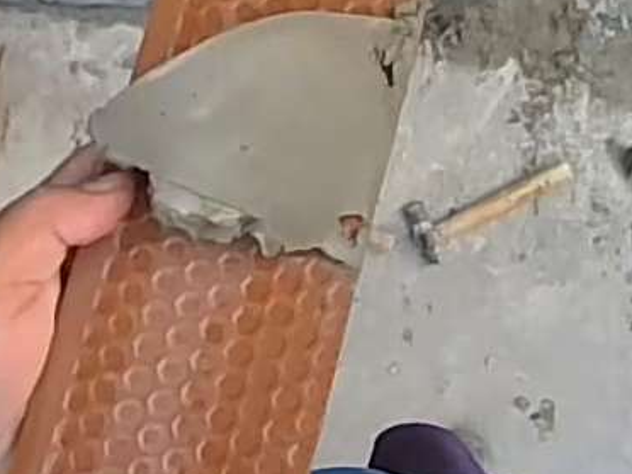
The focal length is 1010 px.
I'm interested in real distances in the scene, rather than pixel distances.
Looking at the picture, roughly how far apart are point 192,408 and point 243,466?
0.024 meters

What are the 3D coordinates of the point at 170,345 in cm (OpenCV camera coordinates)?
(-4.5, 3.4, 32.0)

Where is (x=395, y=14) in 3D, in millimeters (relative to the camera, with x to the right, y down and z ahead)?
(27, -76, 349)

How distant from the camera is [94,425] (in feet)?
1.022

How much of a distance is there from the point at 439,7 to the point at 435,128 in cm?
17.3

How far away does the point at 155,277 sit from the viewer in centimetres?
32.3

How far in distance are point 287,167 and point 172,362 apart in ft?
0.233

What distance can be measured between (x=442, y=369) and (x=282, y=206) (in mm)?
1228

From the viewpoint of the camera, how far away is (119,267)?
1.060 feet

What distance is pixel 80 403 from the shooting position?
1.027 ft

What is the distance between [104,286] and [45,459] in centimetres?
5.6

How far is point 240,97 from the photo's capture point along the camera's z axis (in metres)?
0.308

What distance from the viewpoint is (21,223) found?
0.298 metres

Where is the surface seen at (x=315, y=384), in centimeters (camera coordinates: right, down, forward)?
(0.0, 4.7, 32.1)

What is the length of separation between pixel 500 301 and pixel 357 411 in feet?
0.902

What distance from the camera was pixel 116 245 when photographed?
0.324 metres

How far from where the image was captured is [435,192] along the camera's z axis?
1.509 metres

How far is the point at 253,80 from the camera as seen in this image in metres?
0.310
